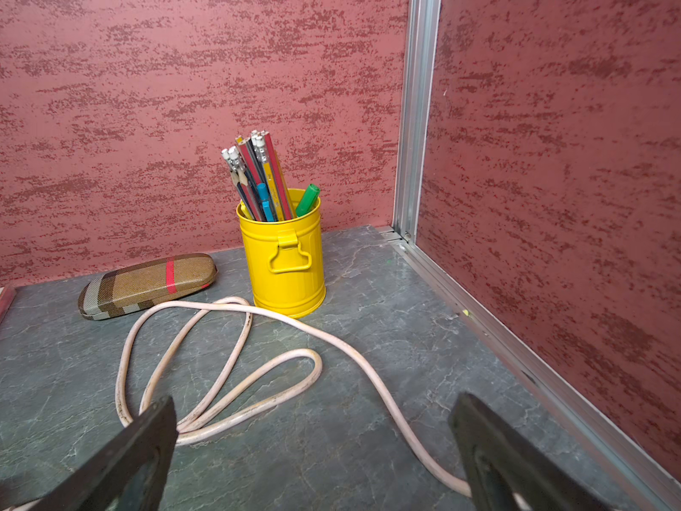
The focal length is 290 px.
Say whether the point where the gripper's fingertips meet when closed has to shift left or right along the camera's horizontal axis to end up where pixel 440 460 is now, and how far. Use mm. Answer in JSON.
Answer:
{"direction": "right", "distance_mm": 78}

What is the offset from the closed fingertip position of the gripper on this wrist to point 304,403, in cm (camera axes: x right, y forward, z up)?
(-2.2, 14.6, -6.7)

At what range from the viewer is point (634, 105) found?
235 mm

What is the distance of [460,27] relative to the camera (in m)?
0.378

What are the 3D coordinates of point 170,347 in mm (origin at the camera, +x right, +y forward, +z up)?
(-177, 282, -89)

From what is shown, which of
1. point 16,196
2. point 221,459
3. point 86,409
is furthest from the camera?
point 16,196

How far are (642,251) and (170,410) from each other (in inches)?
12.99

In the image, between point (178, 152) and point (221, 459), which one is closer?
point (221, 459)

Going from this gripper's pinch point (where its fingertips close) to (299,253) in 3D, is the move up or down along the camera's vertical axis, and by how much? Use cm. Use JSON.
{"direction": "up", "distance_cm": 5.2}

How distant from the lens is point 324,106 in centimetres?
44.0

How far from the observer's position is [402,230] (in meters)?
0.559

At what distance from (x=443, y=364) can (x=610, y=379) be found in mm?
143

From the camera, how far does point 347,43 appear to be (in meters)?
0.414

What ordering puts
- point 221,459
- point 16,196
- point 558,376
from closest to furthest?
point 221,459 → point 558,376 → point 16,196

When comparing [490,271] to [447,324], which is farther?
[490,271]

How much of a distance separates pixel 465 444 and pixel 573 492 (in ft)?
0.104

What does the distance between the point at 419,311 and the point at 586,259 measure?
0.153 metres

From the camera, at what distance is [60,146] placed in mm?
346

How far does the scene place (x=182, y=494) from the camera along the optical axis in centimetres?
18.6

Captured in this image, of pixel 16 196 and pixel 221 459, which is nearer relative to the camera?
pixel 221 459

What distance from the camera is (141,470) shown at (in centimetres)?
7.5

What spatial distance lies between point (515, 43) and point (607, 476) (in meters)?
0.354

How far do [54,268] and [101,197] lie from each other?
0.477ft

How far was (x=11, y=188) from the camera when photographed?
34.8 cm

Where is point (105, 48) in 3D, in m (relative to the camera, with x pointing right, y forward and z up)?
(-0.292, 0.321, 0.239)

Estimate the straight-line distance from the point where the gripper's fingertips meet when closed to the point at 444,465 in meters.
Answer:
0.162

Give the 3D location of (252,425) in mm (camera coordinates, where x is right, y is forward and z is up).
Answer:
(-72, 226, -127)
